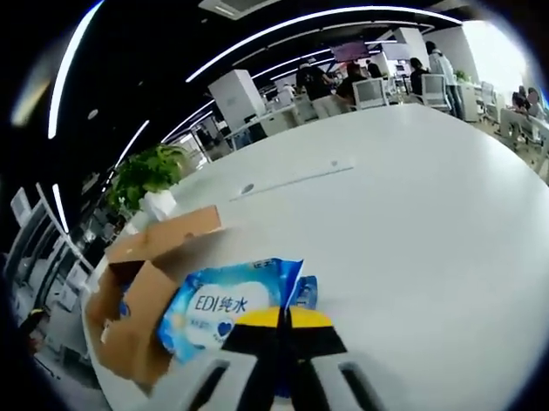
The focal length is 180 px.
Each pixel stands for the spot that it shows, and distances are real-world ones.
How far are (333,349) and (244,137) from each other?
4673 millimetres

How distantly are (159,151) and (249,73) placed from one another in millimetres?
6752

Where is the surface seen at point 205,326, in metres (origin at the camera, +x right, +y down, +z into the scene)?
(-0.057, 0.096, 0.116)

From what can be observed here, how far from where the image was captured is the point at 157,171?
0.57m

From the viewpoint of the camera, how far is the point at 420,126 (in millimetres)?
371

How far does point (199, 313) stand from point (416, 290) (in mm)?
195

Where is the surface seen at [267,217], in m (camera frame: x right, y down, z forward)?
(-0.013, 0.021, 0.323)

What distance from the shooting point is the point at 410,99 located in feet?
6.60

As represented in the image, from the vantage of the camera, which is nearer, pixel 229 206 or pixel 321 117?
pixel 229 206

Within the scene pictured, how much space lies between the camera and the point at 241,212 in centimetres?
38.5

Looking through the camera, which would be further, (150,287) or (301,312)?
(150,287)

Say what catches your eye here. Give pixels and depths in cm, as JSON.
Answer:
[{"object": "blue wipes pack", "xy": [231, 307], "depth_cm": 12.4}]

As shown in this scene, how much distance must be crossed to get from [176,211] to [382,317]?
73.4 centimetres

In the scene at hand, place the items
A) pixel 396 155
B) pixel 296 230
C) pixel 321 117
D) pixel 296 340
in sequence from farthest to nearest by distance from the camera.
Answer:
1. pixel 321 117
2. pixel 396 155
3. pixel 296 230
4. pixel 296 340

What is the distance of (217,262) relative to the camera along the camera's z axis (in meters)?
0.28

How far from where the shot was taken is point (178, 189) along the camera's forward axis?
3.527 ft

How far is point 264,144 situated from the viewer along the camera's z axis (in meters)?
0.85

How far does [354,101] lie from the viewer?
2015mm
